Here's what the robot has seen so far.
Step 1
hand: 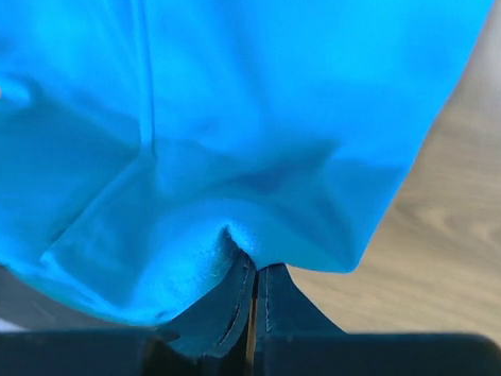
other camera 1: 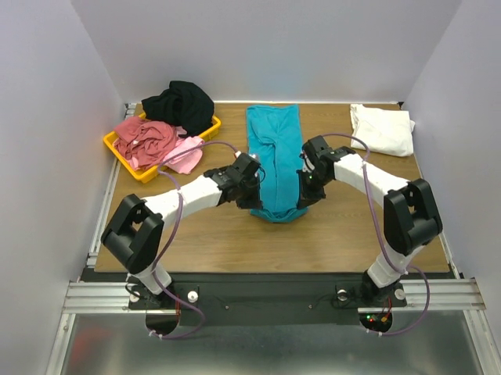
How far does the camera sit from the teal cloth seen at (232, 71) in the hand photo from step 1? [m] 0.165
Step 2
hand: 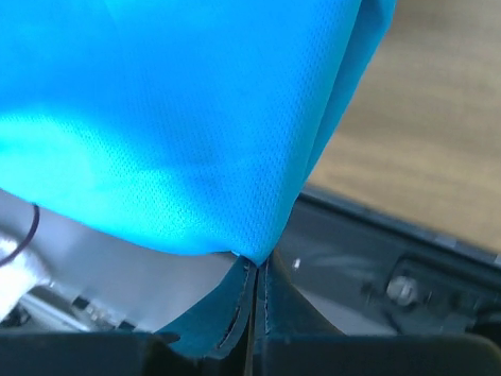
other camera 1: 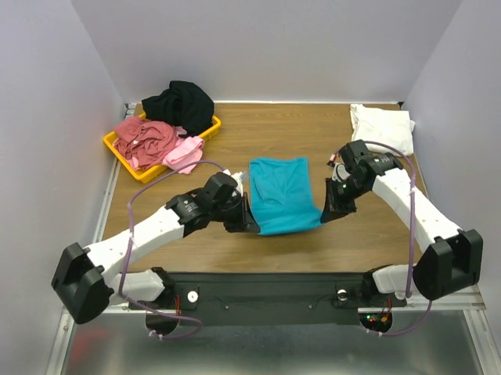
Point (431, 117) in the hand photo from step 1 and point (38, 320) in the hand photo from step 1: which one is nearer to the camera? point (431, 117) in the hand photo from step 1
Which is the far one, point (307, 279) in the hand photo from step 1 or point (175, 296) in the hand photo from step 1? point (307, 279) in the hand photo from step 1
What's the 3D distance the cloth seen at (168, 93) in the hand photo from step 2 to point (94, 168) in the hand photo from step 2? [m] 0.040
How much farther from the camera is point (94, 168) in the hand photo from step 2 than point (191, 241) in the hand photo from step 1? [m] 0.023
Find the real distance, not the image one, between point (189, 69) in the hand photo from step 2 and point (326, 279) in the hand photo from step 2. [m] 0.281
